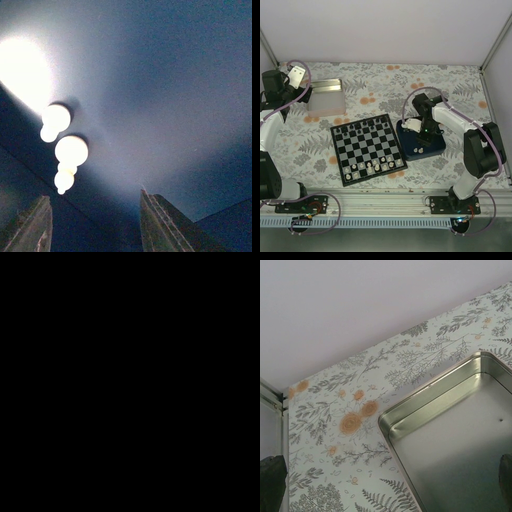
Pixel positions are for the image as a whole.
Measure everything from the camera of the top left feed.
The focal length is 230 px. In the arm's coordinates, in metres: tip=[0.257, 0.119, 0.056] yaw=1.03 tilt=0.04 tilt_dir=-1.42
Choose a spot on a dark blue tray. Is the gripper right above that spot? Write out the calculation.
Dark blue tray: pixel (197, 78)
Going straight down, the gripper lands at: (103, 145)
Error right in the image ≈ 0.049 m
Error up in the image ≈ 0.042 m
Image right, in the arm's axes = (cos(yaw), sin(yaw)) = (cos(1.03), sin(1.03)) = (0.515, 0.857)
Image up, in the arm's axes = (-sin(yaw), cos(yaw)) = (-0.857, 0.515)
Move = error right × image right + error up × image up = 0.049 × (0.515, 0.857) + 0.042 × (-0.857, 0.515) = (-0.011, 0.064) m
Goal = tip + move = (0.257, 0.119) + (-0.011, 0.064) = (0.246, 0.183) m
Distance to move = √((-0.011)² + 0.064²) = 0.065 m
Lined up (within 0.02 m)? 0.065 ≥ 0.02, so no
